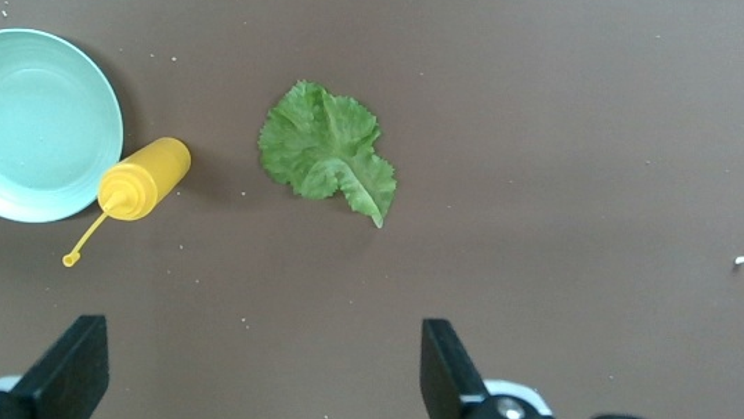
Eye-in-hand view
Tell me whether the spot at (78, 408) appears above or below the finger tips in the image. In the image, the spot at (78, 408) is below the finger tips.
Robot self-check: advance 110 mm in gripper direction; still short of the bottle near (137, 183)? yes
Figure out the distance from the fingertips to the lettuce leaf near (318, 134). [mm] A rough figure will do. My estimate: 392 mm.
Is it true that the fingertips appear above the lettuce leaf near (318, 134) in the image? No.
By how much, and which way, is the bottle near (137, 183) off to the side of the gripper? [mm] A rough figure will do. 118 mm left, approximately.
